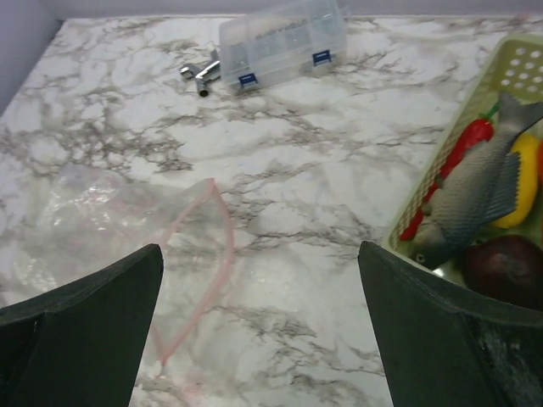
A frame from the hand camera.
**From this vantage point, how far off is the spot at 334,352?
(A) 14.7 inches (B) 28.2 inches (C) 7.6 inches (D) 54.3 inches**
A

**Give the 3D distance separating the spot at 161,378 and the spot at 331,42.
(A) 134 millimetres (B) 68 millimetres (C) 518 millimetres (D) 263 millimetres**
C

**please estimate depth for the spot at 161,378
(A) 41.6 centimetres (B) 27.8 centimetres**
A

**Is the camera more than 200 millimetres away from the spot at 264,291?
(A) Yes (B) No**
A

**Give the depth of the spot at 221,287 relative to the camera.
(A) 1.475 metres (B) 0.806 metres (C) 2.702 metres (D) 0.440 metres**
D

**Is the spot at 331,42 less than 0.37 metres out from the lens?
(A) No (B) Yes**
A

